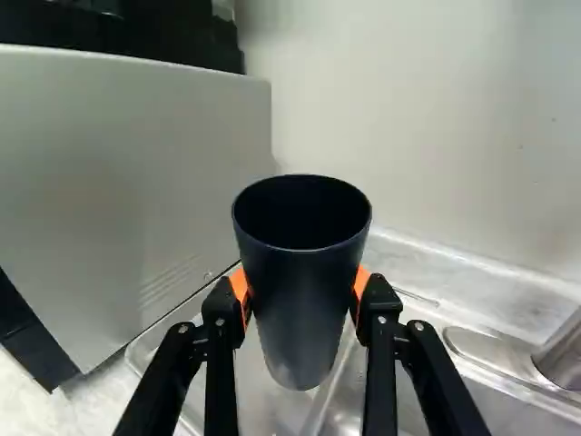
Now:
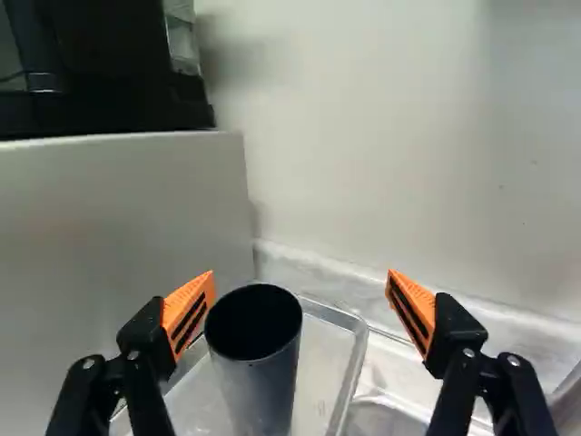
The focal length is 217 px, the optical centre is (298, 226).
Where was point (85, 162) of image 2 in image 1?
[141, 83]
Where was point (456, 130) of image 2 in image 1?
[482, 86]
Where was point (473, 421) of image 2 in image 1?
[468, 359]
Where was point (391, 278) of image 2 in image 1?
moved
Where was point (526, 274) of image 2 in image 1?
[533, 234]
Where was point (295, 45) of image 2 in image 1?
out of view
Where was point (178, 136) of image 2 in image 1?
[216, 75]
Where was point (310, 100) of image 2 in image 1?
[340, 52]
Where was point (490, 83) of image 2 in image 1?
[519, 39]
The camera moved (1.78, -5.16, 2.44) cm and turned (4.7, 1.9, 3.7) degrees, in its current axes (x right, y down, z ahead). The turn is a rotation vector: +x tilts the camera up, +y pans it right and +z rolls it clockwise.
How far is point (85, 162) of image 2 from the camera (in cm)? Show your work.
Same point in image 1: (141, 83)
Lens distortion: small
With the camera's turn undone = (141, 83) rotated by (-4.7, -1.9, -3.7) degrees = (129, 114)
Shift in y = 114 − 162 = -48 px
Pixels from centre = 114 − 226 = -112 px
Depth = (focal length × move down − pixels from centre × move ahead) ÷ shift = (217 × (-5.16) − (-112) × 2.44) ÷ (-48) = (-1119.72 − (-273.28)) ÷ (-48) = -846.44 ÷ (-48) = 17.6 cm
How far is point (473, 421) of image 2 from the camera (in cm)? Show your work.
Same point in image 1: (468, 359)
Lens distortion: too large to triangulate
Estimated depth ≈ 25.9 cm
